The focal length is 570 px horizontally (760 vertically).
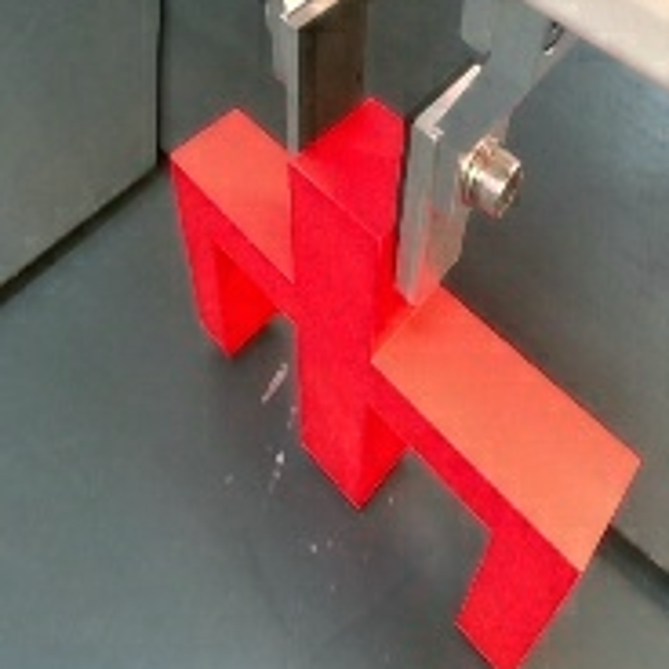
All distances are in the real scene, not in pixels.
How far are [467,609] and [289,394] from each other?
0.096 metres

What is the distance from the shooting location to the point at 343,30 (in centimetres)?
13.6

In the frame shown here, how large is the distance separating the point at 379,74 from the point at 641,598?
183 mm

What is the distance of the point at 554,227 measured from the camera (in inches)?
8.30

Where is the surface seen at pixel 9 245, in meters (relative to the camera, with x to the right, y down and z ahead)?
(-0.150, -0.031, 0.260)

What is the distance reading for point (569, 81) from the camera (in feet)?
0.690

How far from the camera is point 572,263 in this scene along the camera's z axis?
0.207m

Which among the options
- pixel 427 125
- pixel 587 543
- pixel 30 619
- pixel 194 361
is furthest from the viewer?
pixel 194 361

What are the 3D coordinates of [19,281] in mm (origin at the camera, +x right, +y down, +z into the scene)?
(-150, -19, 269)

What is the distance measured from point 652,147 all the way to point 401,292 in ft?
0.389

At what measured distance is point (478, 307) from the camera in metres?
0.223

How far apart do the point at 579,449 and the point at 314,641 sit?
0.098 metres

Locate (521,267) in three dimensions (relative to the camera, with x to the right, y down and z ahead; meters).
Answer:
(0.071, -0.019, 0.216)

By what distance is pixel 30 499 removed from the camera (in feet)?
0.698

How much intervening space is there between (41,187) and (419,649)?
0.744ft

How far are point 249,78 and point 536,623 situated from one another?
0.726 feet

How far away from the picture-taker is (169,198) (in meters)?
0.300

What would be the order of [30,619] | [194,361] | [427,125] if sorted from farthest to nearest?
1. [194,361]
2. [30,619]
3. [427,125]

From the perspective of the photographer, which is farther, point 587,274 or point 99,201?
point 99,201

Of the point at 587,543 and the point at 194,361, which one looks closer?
the point at 587,543

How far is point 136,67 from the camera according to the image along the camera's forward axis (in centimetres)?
29.7

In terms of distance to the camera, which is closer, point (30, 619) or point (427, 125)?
point (427, 125)

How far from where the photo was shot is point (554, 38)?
9.5 centimetres
